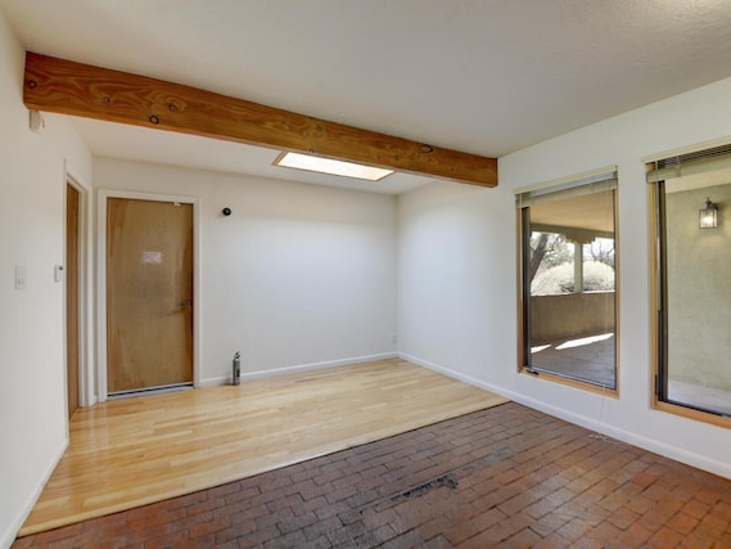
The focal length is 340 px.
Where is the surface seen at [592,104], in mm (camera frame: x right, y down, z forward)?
(1725, -1288, 2600)

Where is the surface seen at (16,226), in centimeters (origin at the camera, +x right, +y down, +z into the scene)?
(-190, -26, 184)

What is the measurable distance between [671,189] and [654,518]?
2.27 m

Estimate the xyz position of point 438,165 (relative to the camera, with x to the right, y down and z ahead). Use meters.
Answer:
(0.73, -1.10, 3.44)

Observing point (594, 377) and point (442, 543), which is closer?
point (442, 543)

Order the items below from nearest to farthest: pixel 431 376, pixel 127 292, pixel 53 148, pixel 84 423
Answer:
pixel 53 148 → pixel 84 423 → pixel 127 292 → pixel 431 376

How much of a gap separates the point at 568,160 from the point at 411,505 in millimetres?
3102

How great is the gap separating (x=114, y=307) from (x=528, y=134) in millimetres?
4608

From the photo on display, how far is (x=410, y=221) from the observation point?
5.24 m

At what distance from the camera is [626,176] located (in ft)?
9.05

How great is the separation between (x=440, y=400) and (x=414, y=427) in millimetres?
719

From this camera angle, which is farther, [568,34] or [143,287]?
[143,287]

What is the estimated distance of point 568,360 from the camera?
3.47 meters

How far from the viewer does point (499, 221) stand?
3.81m

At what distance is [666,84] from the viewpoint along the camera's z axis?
2.32 meters

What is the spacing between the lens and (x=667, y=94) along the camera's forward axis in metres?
2.45

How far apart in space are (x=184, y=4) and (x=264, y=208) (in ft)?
9.43

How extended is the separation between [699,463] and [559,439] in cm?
84

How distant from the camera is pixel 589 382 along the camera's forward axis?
3.07 meters

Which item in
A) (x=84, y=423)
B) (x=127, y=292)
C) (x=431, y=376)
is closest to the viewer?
(x=84, y=423)

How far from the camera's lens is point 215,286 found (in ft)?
13.6

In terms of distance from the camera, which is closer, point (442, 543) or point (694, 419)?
point (442, 543)

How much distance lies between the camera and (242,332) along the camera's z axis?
4.28 meters
